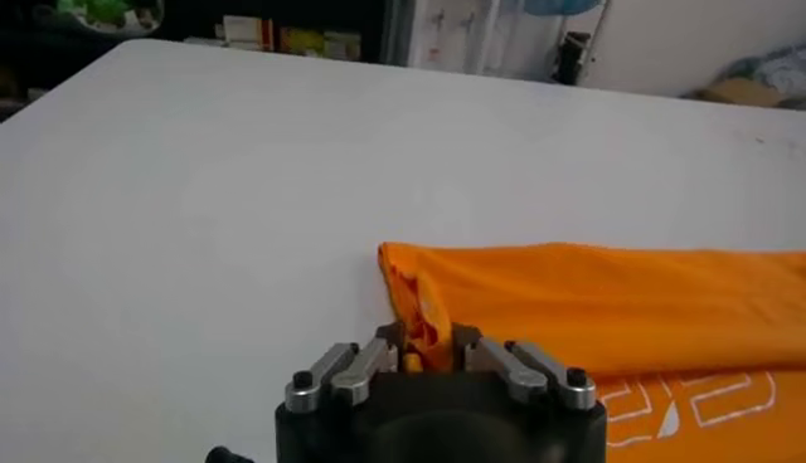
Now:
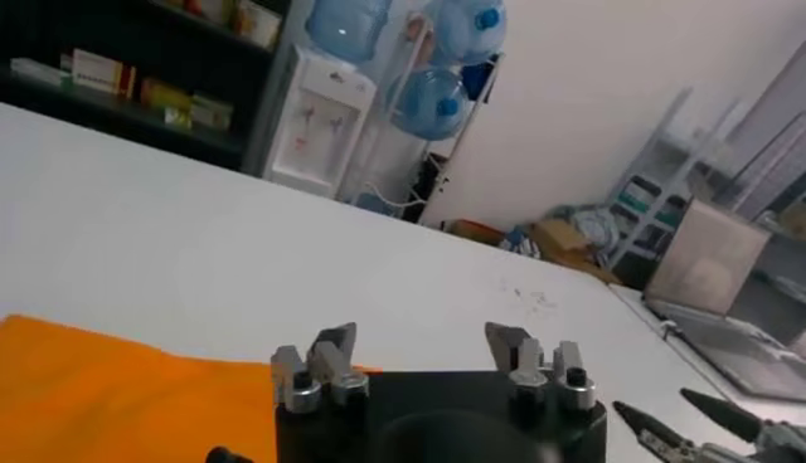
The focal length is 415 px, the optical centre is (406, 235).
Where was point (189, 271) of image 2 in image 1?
[449, 152]
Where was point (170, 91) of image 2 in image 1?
[304, 33]
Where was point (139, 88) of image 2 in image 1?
[278, 39]
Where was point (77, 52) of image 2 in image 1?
[225, 18]
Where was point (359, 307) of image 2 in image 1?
[608, 168]
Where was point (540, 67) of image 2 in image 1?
out of view
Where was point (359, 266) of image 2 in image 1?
[586, 133]
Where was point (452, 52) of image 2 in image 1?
out of view
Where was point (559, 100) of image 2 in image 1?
out of view
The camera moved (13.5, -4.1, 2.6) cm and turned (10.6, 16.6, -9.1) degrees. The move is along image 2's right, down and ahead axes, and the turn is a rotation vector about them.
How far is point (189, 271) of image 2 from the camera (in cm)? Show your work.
In image 1: (449, 152)
Lens distortion: small
With the camera's turn undone = (449, 152) rotated by (-10.6, -16.6, 9.1) degrees = (335, 228)
Shift in x = 335 - 189 = 146 px
Pixels from centre = 335 - 406 = -71 px
Depth = (focal length * move right - pixels from centre * move ahead) / shift = (415 * 13.5 - (-71) * 2.6) / 146 = (5602.5 - (-184.6)) / 146 = 5787.1 / 146 = 39.6 cm
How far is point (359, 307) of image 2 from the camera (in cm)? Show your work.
In image 1: (608, 168)
Lens distortion: small
With the camera's turn undone = (608, 168) rotated by (-10.6, -16.6, 9.1) degrees = (475, 269)
Shift in x = 475 - 359 = 116 px
Pixels from centre = 475 - 406 = 69 px
Depth = (focal length * move right - pixels from centre * move ahead) / shift = (415 * 13.5 - 69 * 2.6) / 116 = (5602.5 - 179.4) / 116 = 5423.1 / 116 = 46.8 cm
